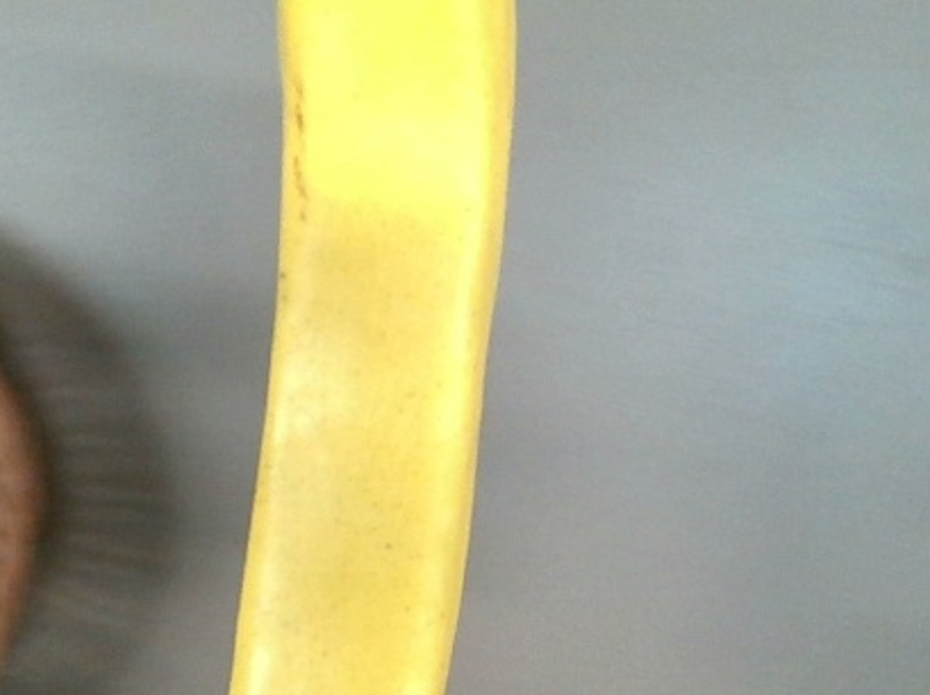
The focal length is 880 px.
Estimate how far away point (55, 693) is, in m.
0.405
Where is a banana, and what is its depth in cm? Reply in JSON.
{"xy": [396, 14], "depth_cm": 11.9}
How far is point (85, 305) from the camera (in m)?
0.369
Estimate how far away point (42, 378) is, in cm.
37.7
